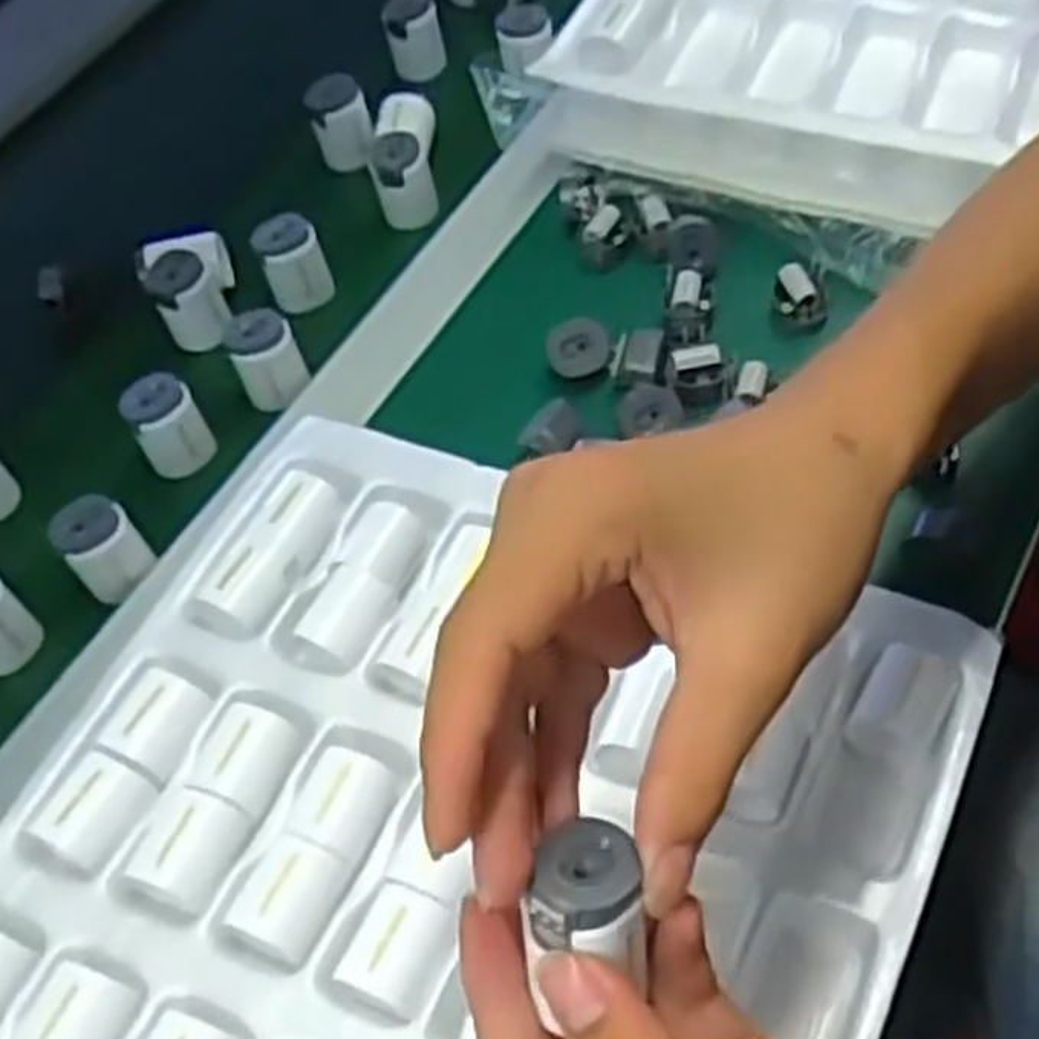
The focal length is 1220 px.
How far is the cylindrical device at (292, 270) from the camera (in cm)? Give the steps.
Edge pixels: (272, 216), (312, 312)
Physical span ≈ 5.2 cm
Span in pixels = √((312 − 272)² + (312 − 216)²) = 104 px
Depth = focal length × physical span / span in pixels = 1220 × 5.2 / 104 = 61.0 cm
